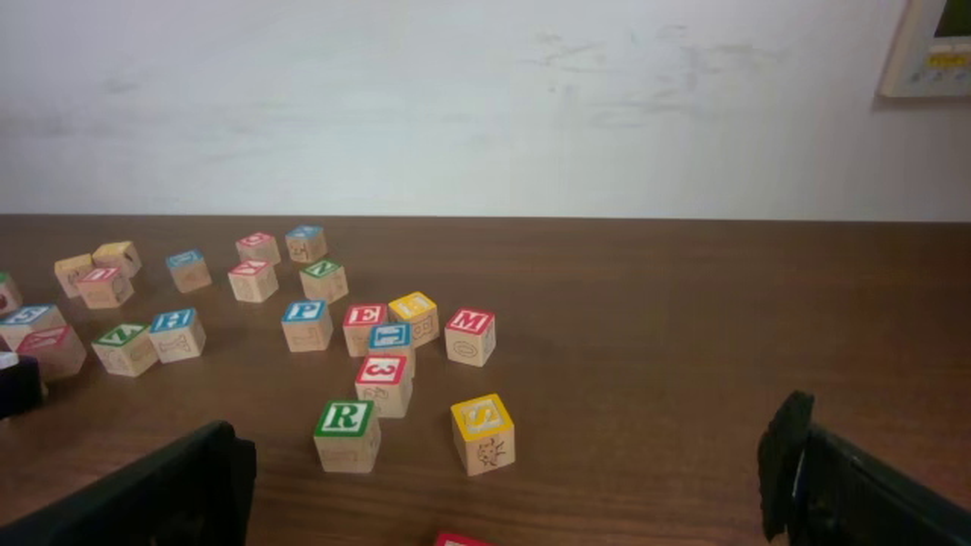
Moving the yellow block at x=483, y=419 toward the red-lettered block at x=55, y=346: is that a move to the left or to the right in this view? left
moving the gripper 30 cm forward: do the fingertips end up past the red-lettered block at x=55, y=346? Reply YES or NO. YES
